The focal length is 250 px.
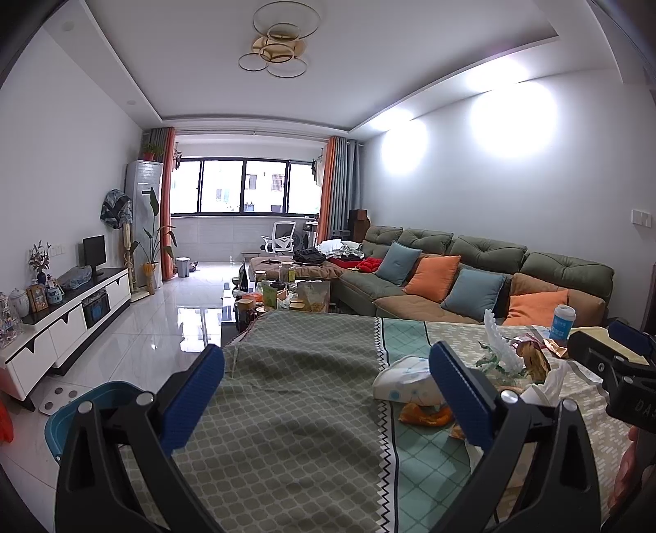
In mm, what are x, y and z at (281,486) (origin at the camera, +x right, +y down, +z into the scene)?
(-37, 161, 138)

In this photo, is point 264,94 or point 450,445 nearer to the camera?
point 450,445

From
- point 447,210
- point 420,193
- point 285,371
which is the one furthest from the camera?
point 420,193

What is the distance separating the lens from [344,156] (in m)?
3.721

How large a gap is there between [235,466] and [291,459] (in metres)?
0.048

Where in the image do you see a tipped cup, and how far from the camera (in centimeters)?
(406, 377), 24.4 centimeters

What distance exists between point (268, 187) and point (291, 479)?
5.203m

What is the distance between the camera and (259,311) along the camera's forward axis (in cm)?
110.8

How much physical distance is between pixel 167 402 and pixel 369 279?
222.5cm

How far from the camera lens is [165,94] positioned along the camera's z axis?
6.128 ft

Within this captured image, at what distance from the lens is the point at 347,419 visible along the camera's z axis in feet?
0.730

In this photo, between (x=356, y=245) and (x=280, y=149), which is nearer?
(x=356, y=245)

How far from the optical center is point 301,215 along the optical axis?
5.068 metres

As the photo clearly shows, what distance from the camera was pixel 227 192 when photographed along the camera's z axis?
4581mm

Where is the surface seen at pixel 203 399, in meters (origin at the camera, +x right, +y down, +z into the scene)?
(-0.048, 0.048, 0.079)

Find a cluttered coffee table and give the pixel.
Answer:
(279, 295)

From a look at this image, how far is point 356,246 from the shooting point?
3.189 metres

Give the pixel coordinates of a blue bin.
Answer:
(67, 422)

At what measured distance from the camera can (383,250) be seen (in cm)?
272.7

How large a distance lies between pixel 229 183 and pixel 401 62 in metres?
3.973
